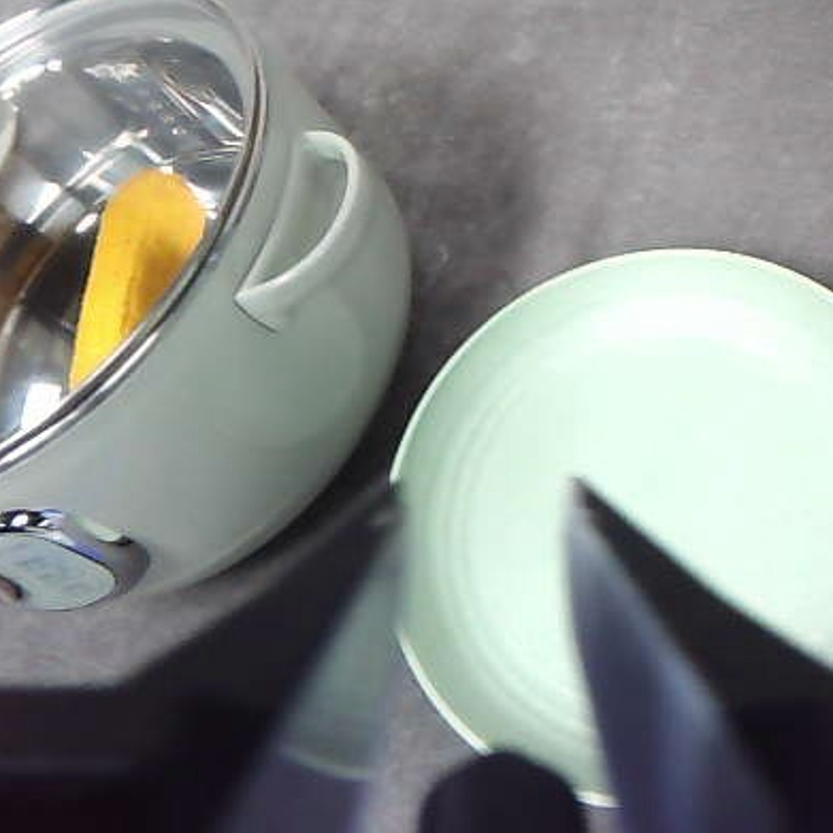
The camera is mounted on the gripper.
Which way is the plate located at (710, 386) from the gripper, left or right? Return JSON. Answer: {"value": "right"}
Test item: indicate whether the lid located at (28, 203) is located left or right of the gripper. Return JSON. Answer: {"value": "left"}
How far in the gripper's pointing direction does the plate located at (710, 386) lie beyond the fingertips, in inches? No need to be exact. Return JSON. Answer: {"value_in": 9}
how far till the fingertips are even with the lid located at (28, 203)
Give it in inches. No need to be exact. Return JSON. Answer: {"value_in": 13}
